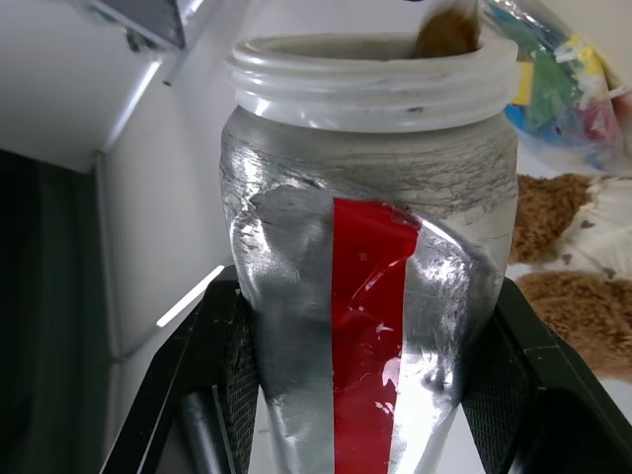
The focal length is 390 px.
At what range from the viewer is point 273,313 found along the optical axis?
0.223ft

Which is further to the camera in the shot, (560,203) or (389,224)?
(560,203)

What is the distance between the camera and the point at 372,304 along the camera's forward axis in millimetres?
62

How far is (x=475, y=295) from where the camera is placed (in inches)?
2.49

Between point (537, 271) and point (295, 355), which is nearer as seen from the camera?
point (295, 355)

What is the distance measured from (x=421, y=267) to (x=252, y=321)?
0.110ft

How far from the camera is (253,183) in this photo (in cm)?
6.1

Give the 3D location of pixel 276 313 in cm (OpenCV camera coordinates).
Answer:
(-0.7, 1.3, 6.7)

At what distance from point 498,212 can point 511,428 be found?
1.41 inches

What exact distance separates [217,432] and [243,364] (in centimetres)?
1.2

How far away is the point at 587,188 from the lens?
250mm

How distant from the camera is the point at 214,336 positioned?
67 millimetres

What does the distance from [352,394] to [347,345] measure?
0.040 ft

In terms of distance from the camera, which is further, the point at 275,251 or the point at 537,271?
the point at 537,271

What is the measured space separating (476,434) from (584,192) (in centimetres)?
23.5

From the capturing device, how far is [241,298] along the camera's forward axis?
7.5 centimetres

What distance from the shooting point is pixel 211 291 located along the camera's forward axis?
7.7 cm

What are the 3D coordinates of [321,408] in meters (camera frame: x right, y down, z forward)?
(0.001, 0.033, 0.075)

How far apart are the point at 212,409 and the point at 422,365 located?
35 mm

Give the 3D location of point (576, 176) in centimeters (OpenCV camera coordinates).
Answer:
(17.7, -4.2, 26.2)

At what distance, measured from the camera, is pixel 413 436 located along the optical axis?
0.077 m
